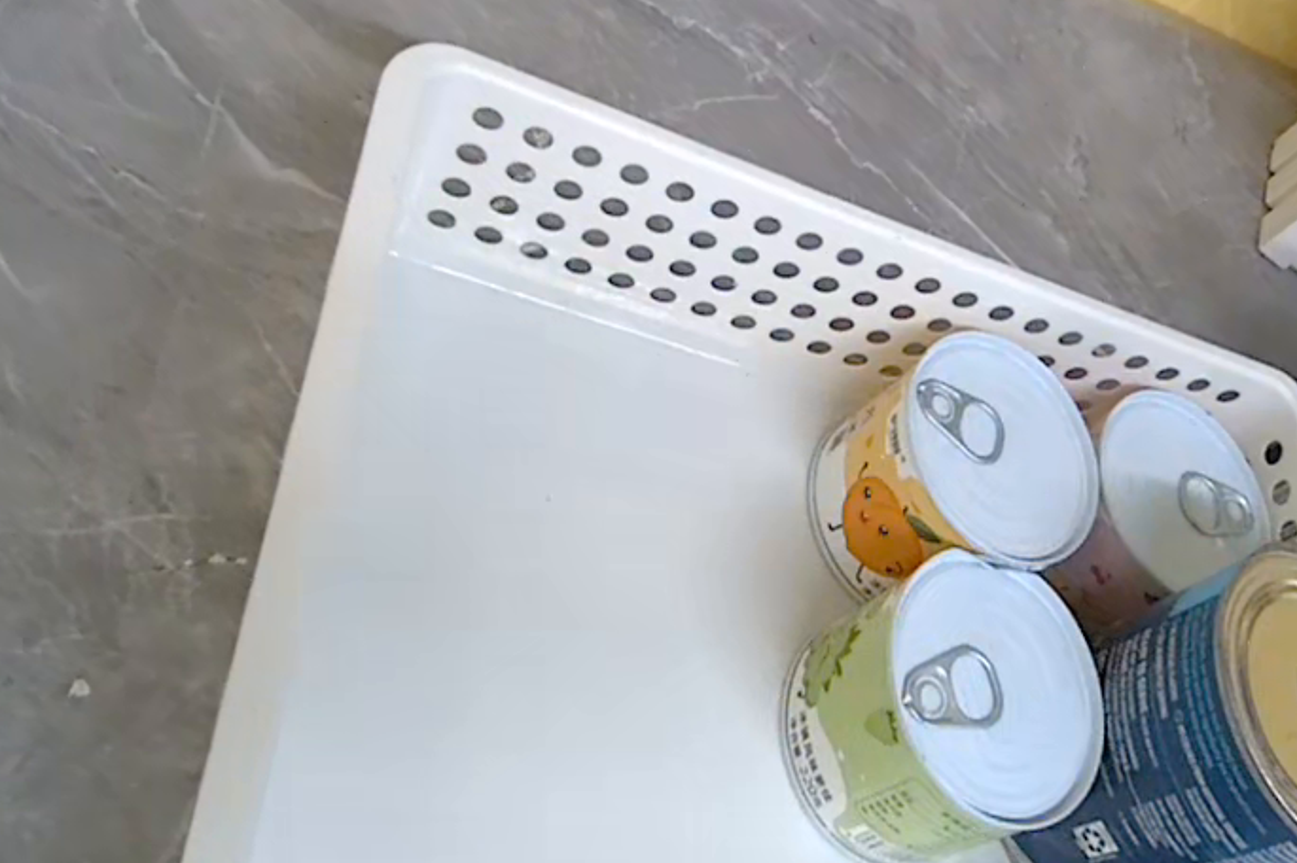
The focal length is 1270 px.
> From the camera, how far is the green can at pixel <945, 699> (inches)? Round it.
14
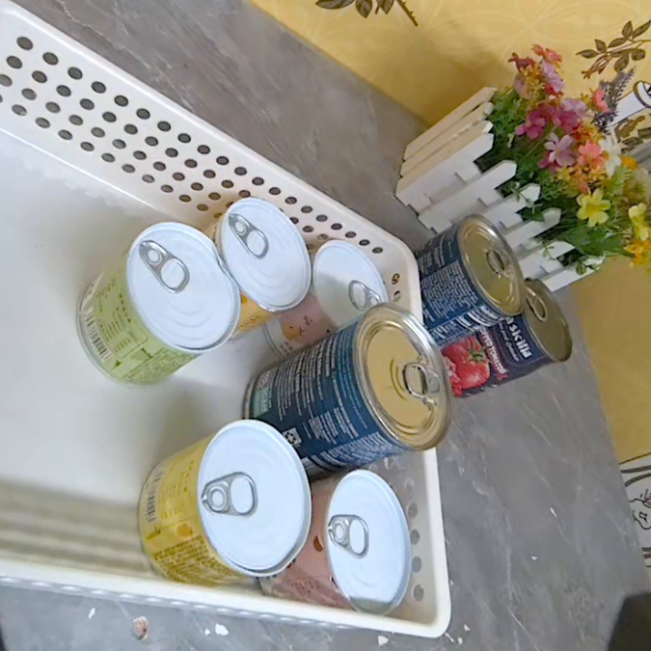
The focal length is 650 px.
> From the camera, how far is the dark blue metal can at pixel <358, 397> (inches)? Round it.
14
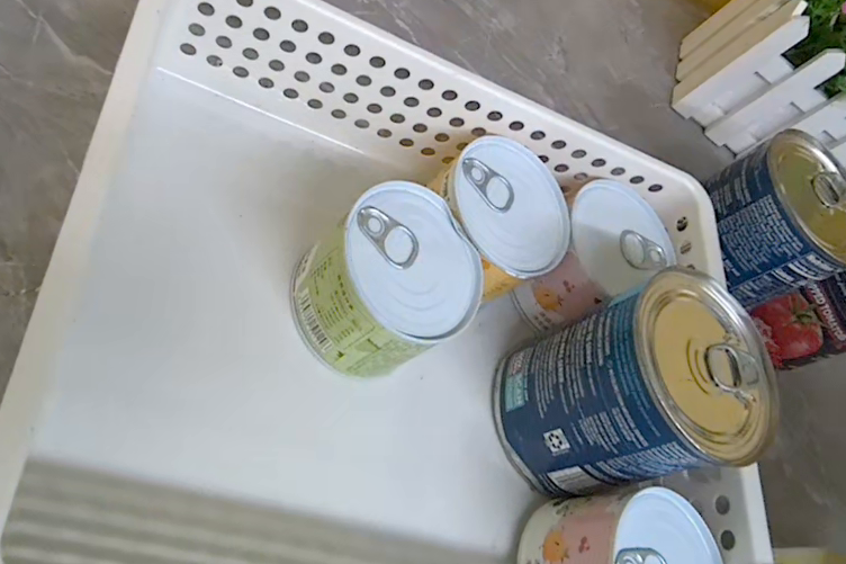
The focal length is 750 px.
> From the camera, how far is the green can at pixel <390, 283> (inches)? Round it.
14
